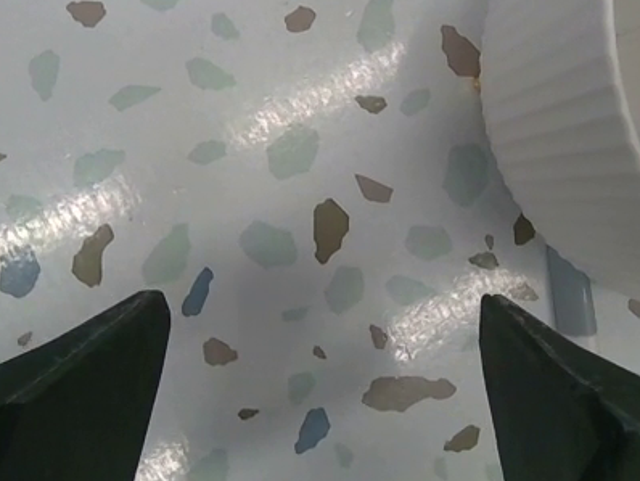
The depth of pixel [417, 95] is 20.4 centimeters.
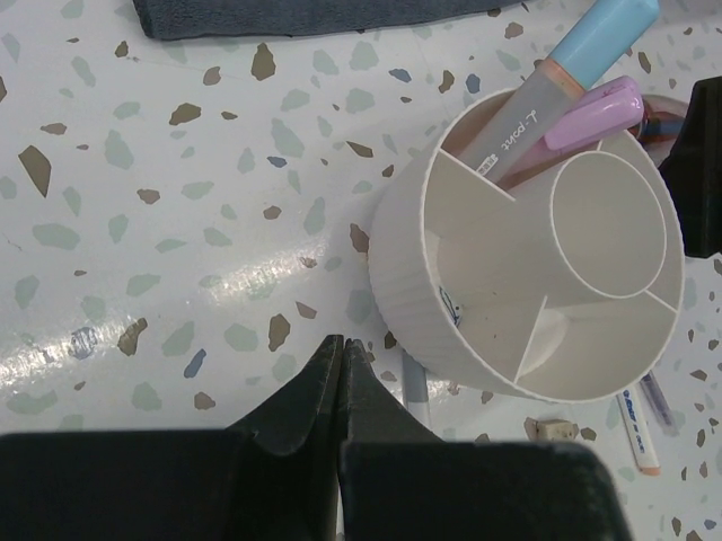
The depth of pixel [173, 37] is 24.5 centimeters.
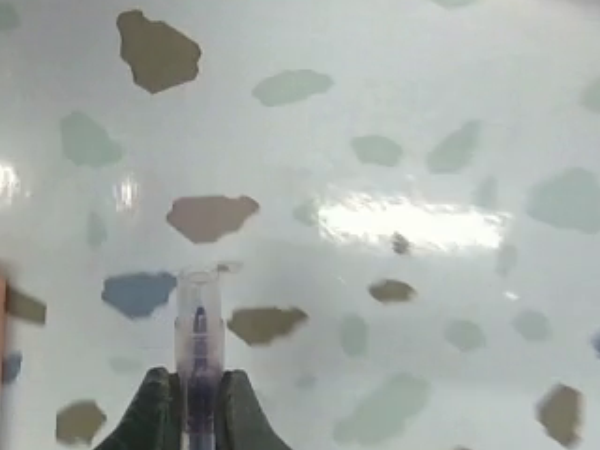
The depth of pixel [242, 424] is 10.9 centimeters.
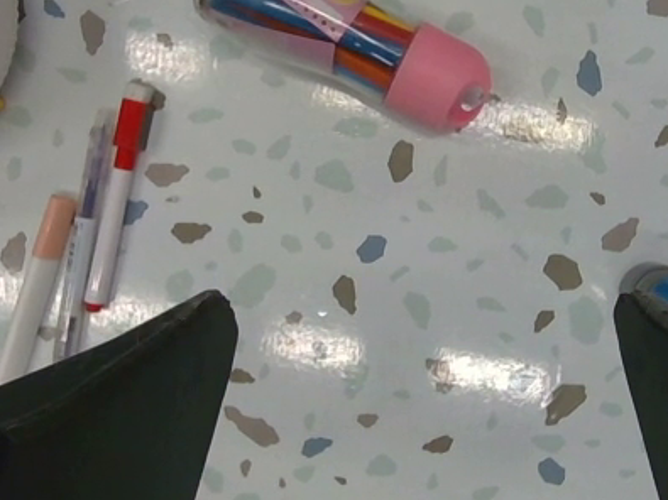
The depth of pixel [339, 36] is 28.2 centimeters.
